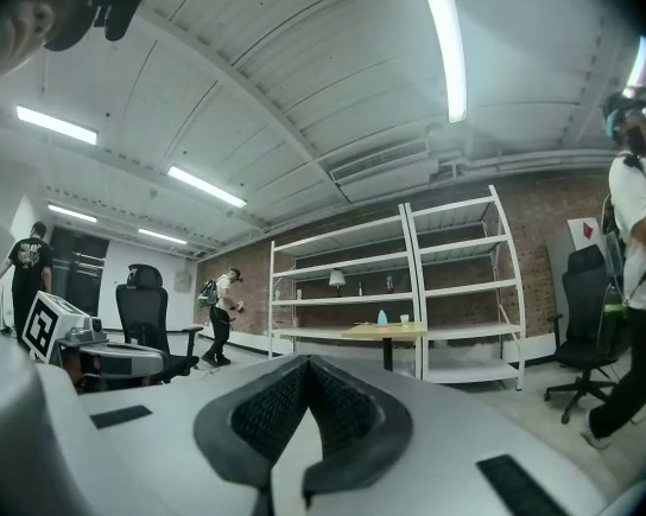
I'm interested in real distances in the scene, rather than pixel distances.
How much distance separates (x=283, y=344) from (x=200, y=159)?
322.6cm

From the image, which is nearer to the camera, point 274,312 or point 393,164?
point 393,164

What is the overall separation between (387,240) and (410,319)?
112.7cm

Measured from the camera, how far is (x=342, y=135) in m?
1.96

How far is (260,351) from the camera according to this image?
3.16 metres

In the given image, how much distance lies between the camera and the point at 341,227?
3.02 meters

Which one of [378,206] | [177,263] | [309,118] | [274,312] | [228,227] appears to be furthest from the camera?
[177,263]

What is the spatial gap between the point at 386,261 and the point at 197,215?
377.7 cm

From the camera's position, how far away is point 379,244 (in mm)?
2569

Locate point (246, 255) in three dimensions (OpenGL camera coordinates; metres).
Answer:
(-1.841, 0.067, -4.105)

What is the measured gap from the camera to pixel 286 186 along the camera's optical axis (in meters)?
2.85

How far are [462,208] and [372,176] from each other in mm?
1158

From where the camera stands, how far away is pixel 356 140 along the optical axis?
2.02 metres

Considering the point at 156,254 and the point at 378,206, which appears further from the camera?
the point at 156,254

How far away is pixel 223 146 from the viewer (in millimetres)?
1894

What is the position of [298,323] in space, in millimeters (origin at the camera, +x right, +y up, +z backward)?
(-411, -1118, -2936)

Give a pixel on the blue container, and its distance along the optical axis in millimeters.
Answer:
(381, 317), 1436 millimeters

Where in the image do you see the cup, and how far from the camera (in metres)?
(405, 319), 1.372 metres

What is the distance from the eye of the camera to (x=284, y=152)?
214.1 centimetres
